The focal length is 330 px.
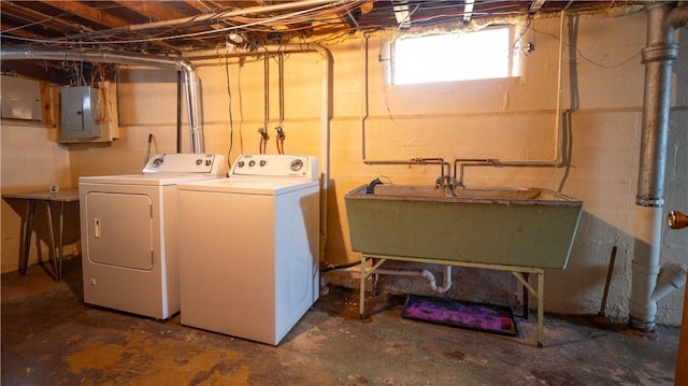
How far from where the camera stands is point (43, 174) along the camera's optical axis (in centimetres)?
350

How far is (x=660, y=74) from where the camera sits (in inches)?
79.4

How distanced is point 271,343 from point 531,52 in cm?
268

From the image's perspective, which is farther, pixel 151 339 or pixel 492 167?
pixel 492 167

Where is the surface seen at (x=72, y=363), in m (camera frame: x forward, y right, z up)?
(1.82, -1.51, -0.95)

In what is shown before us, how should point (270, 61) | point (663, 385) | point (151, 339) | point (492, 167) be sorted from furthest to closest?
point (270, 61) → point (492, 167) → point (151, 339) → point (663, 385)

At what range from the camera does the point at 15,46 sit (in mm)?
2664

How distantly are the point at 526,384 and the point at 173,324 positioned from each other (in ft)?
7.19

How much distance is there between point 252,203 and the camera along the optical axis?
1936mm

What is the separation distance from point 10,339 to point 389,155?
9.34 ft

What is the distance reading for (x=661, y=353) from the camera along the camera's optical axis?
194cm

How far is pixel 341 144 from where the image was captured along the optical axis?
2807 mm

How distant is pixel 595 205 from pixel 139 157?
4114mm

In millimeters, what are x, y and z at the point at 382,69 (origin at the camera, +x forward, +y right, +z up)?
(2674, 313, 1014)

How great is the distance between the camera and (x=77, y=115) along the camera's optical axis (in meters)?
3.35

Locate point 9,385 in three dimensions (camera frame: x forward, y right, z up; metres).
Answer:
(1.65, -1.70, -0.98)

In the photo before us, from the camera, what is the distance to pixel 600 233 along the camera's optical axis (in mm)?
2336

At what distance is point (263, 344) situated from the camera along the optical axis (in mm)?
2014

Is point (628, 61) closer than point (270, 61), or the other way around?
point (628, 61)

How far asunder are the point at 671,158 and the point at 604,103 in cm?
55

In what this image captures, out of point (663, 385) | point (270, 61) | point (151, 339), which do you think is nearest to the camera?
point (663, 385)

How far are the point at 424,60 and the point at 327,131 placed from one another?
98 centimetres
